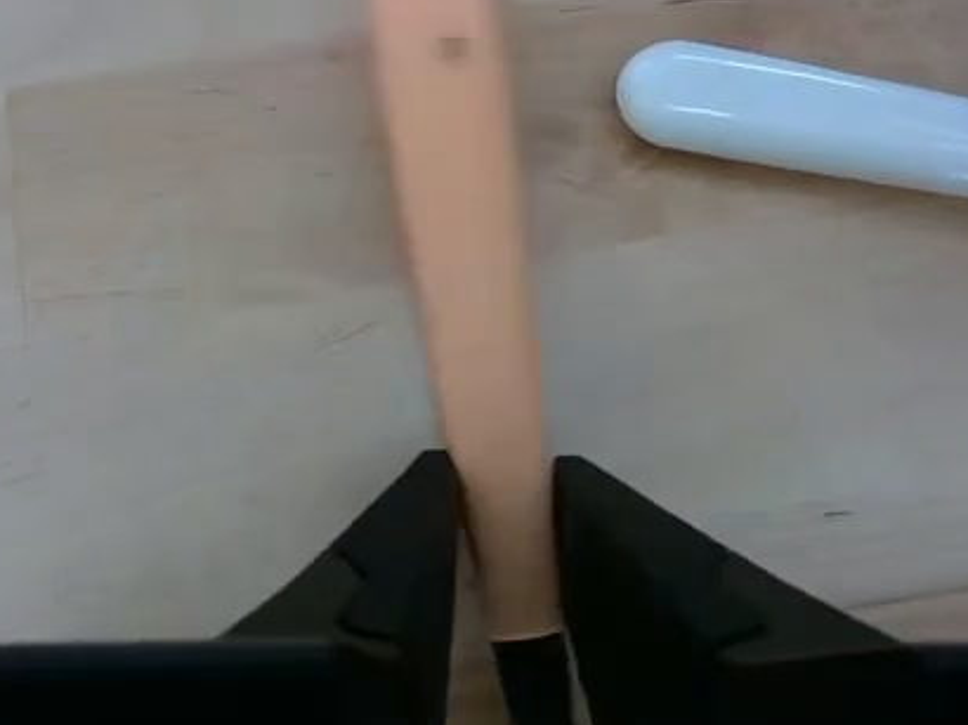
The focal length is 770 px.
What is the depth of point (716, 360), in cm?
10.8
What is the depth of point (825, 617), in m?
0.062
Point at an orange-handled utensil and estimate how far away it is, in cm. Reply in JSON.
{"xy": [452, 208], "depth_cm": 10.5}
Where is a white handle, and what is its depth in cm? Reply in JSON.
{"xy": [900, 123], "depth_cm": 10.3}
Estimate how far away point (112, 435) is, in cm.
10.4
